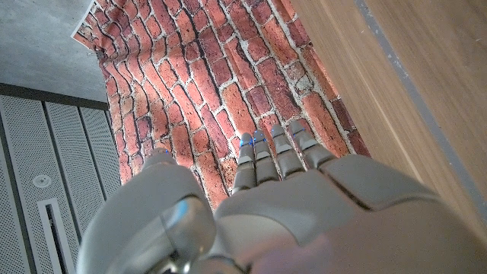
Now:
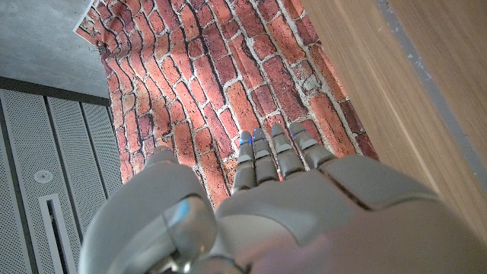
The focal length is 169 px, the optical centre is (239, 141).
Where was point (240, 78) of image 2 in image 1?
[235, 80]
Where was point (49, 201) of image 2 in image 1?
[47, 205]
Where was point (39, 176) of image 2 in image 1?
[38, 180]
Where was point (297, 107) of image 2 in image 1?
[291, 107]
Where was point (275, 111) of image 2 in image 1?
[269, 111]
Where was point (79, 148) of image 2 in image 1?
[77, 152]
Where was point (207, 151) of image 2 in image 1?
[204, 151]
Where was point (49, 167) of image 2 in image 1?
[48, 171]
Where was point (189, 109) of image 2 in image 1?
[187, 111]
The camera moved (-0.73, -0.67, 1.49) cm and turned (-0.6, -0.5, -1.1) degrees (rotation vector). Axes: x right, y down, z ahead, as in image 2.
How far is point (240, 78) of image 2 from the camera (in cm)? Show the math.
In image 1: (235, 80)
Lens distortion: small, but non-square pixels can throw off triangulation
Depth ~ 53.4 cm
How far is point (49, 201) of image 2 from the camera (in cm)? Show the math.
In image 1: (47, 205)
Lens distortion: small, but non-square pixels can throw off triangulation
Depth ~ 97.0 cm
